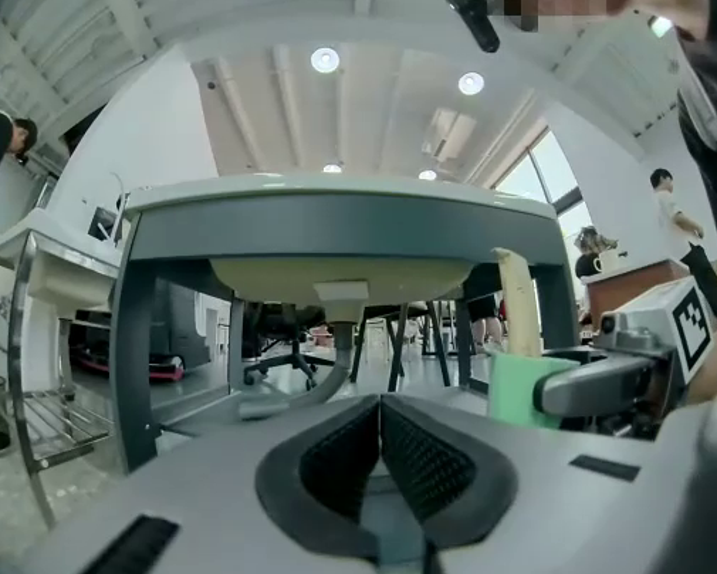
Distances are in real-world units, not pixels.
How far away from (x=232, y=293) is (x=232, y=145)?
25.333 ft

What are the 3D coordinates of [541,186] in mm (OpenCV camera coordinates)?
(3994, -2276, 3520)

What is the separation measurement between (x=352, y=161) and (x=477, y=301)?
20.202 feet

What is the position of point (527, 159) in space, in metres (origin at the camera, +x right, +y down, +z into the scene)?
(4.010, -3.150, 3.833)

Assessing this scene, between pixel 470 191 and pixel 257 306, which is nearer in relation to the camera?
pixel 470 191

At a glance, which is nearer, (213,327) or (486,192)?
(486,192)

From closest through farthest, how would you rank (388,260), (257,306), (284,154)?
(388,260) < (257,306) < (284,154)

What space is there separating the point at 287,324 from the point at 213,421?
2.561ft

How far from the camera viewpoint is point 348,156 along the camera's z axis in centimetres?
629.2

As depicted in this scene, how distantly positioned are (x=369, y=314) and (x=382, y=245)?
39.07 inches

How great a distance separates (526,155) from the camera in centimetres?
384.7

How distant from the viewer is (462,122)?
424.6 centimetres

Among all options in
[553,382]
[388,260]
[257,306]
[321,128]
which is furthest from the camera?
[321,128]

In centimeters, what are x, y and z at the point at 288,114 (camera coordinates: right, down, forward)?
(-200.1, -471.7, 490.7)

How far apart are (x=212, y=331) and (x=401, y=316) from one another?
2.63 m

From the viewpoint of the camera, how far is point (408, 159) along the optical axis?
19.691 ft

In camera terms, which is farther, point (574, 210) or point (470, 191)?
point (574, 210)

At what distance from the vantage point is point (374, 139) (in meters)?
5.62

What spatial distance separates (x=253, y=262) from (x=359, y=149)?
23.264 ft

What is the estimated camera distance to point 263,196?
0.803 ft

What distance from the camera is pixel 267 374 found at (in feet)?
4.61

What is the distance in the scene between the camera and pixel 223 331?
311.0 cm

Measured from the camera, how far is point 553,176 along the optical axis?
3172 mm
